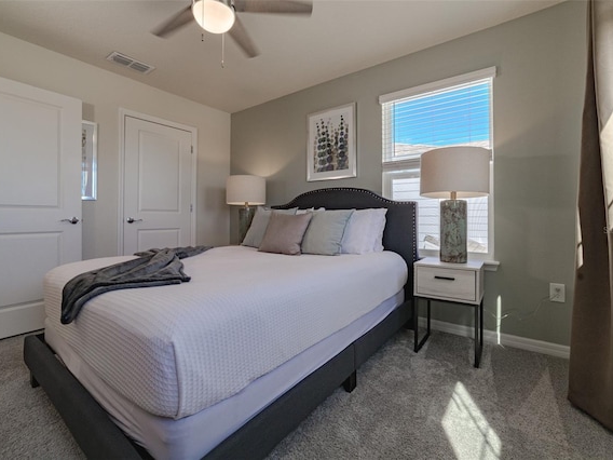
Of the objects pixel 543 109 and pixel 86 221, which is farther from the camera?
pixel 86 221

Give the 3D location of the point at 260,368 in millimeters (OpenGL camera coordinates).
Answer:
(-169, -507, -1093)

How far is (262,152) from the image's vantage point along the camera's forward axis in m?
3.98

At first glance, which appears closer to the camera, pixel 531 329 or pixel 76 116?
pixel 531 329

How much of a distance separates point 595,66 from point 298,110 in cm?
266

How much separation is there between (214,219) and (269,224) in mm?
1655

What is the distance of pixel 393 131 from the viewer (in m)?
2.94

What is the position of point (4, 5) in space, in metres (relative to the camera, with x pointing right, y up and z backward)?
(-2.21, 1.64, -2.13)

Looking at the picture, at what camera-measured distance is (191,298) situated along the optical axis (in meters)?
1.04

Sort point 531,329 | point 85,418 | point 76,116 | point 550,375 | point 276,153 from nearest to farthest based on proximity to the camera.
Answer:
point 85,418 → point 550,375 → point 531,329 → point 76,116 → point 276,153

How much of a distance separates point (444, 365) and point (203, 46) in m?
3.19

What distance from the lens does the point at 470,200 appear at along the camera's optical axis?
256 cm

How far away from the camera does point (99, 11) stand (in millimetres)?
2209

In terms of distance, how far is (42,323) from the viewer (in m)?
2.63

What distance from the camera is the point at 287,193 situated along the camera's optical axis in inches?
146

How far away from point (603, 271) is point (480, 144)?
52.6 inches

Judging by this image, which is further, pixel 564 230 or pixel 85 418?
pixel 564 230

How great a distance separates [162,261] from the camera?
164 centimetres

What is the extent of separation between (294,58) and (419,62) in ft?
3.80

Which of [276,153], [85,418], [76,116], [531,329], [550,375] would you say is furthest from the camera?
[276,153]

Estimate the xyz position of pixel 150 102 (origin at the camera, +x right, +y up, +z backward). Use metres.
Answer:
(-1.83, 1.50, -3.47)

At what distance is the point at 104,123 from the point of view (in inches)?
121

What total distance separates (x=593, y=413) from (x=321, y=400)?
131 centimetres
